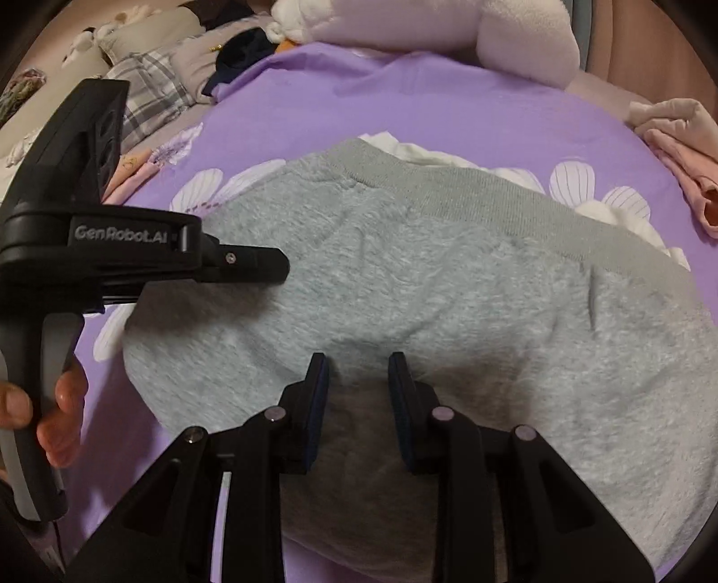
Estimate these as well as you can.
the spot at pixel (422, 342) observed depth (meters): 0.118
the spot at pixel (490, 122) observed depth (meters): 0.230
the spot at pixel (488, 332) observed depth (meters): 0.114
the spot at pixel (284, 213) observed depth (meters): 0.159
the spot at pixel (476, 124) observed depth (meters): 0.233
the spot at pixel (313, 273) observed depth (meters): 0.139
